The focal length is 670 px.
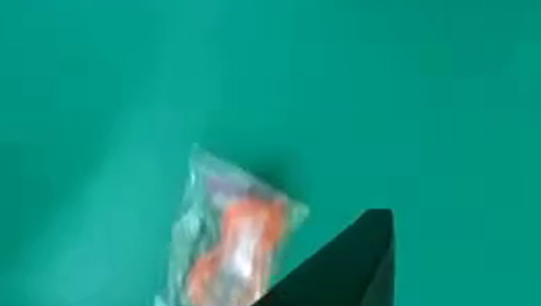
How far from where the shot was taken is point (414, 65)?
189mm

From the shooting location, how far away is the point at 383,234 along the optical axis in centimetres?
9.3

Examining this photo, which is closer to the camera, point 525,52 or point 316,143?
point 525,52

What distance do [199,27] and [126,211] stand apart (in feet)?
0.22

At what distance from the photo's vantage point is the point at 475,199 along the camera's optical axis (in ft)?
0.67

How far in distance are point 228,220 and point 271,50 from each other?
0.187 feet

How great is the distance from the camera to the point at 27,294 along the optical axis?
24.3cm

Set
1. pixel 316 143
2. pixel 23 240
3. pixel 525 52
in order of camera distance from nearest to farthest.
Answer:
pixel 525 52, pixel 316 143, pixel 23 240

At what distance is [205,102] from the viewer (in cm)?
20.3

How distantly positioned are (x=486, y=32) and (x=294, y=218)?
0.272 feet

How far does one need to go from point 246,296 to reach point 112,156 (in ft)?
0.20

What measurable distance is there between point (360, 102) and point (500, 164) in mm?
48

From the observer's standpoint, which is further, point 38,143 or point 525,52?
point 38,143

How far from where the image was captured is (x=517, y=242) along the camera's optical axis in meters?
0.21

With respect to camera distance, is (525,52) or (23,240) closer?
(525,52)

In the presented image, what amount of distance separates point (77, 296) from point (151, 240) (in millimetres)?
35

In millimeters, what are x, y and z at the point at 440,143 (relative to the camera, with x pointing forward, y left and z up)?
(198, -52, 3)

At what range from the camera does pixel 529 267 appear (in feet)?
0.69

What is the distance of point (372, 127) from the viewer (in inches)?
7.83

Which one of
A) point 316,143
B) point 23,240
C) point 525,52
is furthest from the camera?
point 23,240

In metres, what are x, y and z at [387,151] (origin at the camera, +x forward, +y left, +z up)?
(0.202, -0.036, 0.000)

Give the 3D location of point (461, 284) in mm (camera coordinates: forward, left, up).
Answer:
(217, -64, -44)

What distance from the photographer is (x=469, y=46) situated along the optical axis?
184mm
